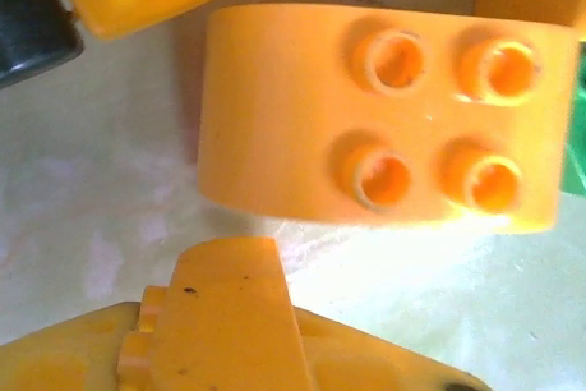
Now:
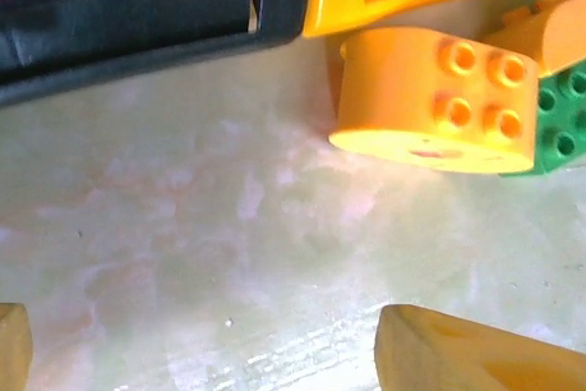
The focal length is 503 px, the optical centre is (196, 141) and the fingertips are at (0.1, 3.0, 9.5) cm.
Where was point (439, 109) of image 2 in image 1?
[348, 172]
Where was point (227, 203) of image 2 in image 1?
[67, 280]
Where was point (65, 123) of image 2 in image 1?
out of view
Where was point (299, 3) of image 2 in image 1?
out of view
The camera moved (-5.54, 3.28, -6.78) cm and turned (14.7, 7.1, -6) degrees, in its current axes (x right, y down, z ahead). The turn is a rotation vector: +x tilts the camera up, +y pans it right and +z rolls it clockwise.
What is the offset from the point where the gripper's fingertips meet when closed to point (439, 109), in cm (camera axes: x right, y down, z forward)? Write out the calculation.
In image 1: (348, 172)
Lens distortion: small
Corrected for the turn = (348, 172) rotated by (-14.7, -7.1, 6) degrees = (277, 317)
Disparity in y = 317 - 109 = 208 px
Pixels from centre = 317 - 141 = 176 px
Depth = (focal length * move down - pixels from centre * move ahead) / disparity = (503 * 3.28 - 176 * (-6.78)) / 208 = (1649.84 - (-1193.28)) / 208 = 2843.12 / 208 = 13.7 cm
Right of the camera = (x - centre x) * depth / focal length = (439 - 196) * 13.7 / 503 = 6.6 cm
Down from the camera = (y - centre y) * depth / focal length = (109 - 141) * 13.7 / 503 = -0.9 cm
Offset = (right, down, depth) - fingertips = (6.6, -0.9, 13.7) - (0.1, 3.0, 9.5) = (6.5, -3.9, 4.2) cm
Between the fingers? no
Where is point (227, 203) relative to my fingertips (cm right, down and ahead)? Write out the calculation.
In image 1: (67, 280)
Lens distortion: small
Corrected for the turn = (67, 280) rotated by (-14.7, -7.1, 6) degrees = (-45, 423)
Disparity in x = -45 - 227 = -272 px
Pixels from centre = -45 - 196 = -241 px
Depth = (focal length * move right - pixels from centre * move ahead) / disparity = (503 * (-5.54) - (-241) * (-6.78)) / (-272) = (-2786.62 - 1633.98) / (-272) = -4420.6 / (-272) = 16.3 cm
Right of the camera = (x - centre x) * depth / focal length = (227 - 196) * 16.3 / 503 = 1.0 cm
Down from the camera = (y - centre y) * depth / focal length = (203 - 141) * 16.3 / 503 = 2.0 cm
Offset = (right, down, depth) - fingertips = (1.0, 2.0, 16.3) - (0.1, 3.0, 9.5) = (0.9, -1.0, 6.8) cm
Between the fingers? no
